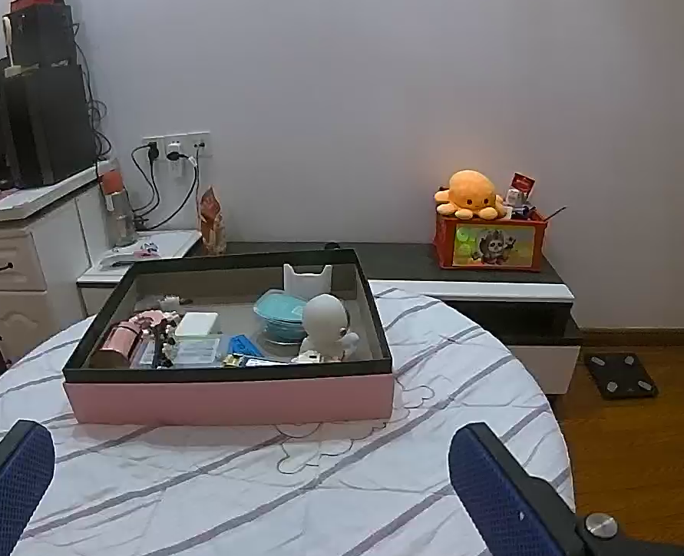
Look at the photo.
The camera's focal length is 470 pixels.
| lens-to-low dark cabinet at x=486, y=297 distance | 1249 millimeters. |
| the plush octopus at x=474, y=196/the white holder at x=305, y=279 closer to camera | The white holder. |
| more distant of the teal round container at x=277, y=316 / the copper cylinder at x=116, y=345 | The teal round container. |
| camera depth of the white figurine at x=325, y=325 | 426 millimeters. |
